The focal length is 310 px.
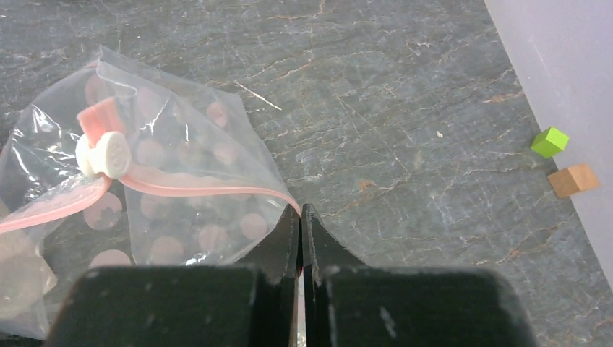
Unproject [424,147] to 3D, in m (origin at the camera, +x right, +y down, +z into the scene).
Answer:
(0.146, -0.033, 0.381)

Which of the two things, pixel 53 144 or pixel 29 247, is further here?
pixel 53 144

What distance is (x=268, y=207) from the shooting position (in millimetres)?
315

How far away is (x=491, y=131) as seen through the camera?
0.403 m

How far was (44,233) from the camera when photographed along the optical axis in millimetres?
294

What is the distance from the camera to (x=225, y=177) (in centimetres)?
30.9

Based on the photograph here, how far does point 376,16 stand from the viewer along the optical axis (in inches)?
18.03

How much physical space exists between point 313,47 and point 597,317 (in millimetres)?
447

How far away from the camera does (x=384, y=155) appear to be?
37.0 cm

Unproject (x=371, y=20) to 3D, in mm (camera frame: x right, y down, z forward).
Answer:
(98, -224, 453)

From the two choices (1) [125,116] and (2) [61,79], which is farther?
(2) [61,79]

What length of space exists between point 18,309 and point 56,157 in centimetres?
14.1

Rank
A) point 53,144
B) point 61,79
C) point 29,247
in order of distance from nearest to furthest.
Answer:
point 29,247
point 53,144
point 61,79

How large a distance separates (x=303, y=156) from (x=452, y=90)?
0.231m

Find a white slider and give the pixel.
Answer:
(105, 154)

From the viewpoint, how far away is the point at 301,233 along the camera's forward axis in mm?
108

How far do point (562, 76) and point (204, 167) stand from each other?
479 millimetres

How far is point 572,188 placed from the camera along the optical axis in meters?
0.359
